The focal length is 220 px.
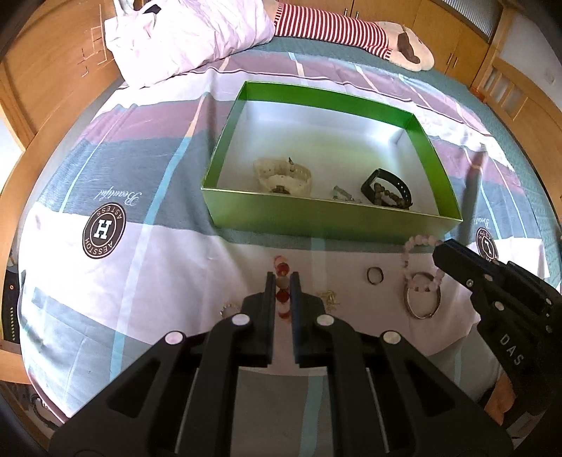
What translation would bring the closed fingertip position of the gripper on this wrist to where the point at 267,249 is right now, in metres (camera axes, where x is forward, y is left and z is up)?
(0.094, 0.013, 0.007)

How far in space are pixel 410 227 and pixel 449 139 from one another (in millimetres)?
403

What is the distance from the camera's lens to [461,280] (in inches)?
3.92

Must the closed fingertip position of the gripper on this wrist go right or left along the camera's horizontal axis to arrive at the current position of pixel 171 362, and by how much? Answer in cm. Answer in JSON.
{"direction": "left", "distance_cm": 3.6}

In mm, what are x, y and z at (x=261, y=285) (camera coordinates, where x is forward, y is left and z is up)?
(206, 19, -61)

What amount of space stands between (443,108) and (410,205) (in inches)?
22.31

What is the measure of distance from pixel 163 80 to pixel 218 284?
52.7 centimetres

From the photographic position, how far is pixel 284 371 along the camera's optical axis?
16.7cm

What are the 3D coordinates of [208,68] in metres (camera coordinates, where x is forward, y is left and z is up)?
(0.432, 0.188, 0.402)

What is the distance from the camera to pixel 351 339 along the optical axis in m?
0.06

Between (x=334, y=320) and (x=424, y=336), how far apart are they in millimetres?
206

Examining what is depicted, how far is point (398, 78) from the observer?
1.752 feet

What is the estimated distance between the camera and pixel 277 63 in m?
0.47

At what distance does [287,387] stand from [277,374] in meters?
0.02

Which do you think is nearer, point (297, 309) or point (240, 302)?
point (297, 309)

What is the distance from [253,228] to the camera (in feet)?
0.74

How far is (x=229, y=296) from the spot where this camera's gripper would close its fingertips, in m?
0.09

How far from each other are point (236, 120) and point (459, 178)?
0.43 metres

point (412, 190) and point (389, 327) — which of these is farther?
point (412, 190)

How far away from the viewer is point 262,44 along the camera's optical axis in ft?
1.86

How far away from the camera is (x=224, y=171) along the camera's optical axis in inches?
9.30

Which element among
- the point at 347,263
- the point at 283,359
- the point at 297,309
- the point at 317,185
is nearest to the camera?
the point at 297,309

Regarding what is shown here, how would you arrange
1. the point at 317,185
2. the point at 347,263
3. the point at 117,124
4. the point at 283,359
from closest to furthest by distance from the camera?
1. the point at 283,359
2. the point at 347,263
3. the point at 317,185
4. the point at 117,124

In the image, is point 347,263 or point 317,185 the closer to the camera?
point 347,263

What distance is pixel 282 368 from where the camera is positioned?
0.17 meters

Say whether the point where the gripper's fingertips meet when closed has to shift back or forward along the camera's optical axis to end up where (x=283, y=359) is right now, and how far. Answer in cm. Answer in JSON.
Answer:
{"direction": "forward", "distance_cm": 4.2}

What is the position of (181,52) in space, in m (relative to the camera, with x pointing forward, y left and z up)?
(0.378, 0.252, 0.434)
